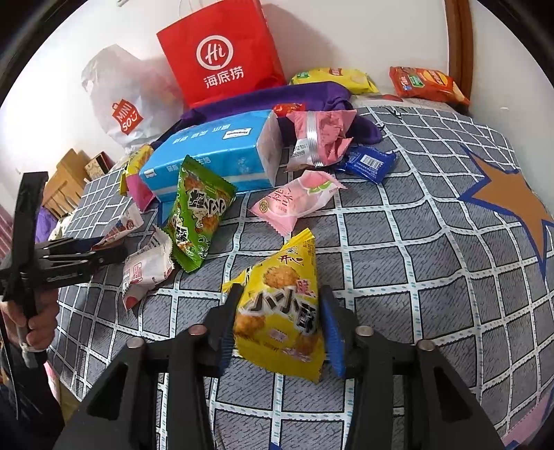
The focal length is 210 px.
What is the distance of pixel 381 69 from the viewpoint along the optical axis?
1.205ft

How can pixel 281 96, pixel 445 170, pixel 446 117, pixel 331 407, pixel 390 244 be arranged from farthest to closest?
1. pixel 281 96
2. pixel 446 117
3. pixel 445 170
4. pixel 390 244
5. pixel 331 407

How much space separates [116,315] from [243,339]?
167mm

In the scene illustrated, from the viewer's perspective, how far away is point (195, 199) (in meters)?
0.157

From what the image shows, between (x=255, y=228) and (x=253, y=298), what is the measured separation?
97 millimetres

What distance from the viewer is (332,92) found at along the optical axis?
315 millimetres

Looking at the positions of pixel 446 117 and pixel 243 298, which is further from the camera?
pixel 446 117

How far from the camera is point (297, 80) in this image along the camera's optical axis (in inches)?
14.16

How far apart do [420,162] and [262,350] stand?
8.95 inches

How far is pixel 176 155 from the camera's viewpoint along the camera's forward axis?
0.632 feet

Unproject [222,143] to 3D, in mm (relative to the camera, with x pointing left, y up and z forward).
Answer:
(53, 84, 178)

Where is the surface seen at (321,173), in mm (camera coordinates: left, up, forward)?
(-33, 50, 167)

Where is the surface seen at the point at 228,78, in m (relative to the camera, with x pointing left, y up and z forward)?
(0.112, 0.334, 0.355)

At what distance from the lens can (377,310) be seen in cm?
11.3

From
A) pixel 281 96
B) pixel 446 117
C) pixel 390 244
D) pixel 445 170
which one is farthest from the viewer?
pixel 281 96

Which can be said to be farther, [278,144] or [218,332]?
[278,144]

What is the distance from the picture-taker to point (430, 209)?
0.483 ft

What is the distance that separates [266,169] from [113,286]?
200mm

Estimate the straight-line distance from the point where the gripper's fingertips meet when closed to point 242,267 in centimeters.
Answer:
4.0

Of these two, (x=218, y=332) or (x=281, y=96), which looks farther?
(x=281, y=96)

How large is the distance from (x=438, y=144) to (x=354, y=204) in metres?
0.168

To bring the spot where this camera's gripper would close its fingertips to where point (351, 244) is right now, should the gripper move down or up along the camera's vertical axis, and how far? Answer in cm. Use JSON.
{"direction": "up", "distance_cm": 3.0}

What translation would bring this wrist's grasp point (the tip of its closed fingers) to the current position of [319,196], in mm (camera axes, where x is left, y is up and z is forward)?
(-28, 66, 29)

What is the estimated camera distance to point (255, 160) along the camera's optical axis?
7.01 inches

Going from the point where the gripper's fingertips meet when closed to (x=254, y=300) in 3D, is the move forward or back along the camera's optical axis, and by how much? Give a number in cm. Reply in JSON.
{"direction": "back", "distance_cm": 4.1}

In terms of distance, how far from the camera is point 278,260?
10.8 cm

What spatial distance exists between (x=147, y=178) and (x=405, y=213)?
0.882 feet
